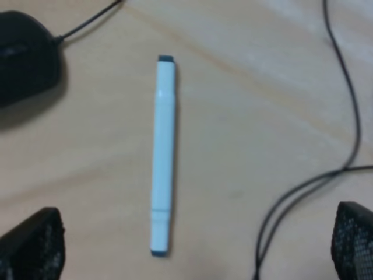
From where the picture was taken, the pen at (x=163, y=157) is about 0.267 metres away.
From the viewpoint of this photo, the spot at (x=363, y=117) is 0.283 metres away.
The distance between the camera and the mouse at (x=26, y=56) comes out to 0.252 metres.
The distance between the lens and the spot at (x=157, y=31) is 0.268 metres.
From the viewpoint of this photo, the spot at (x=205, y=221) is 0.279 metres away.
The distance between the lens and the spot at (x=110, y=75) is 0.267 metres.
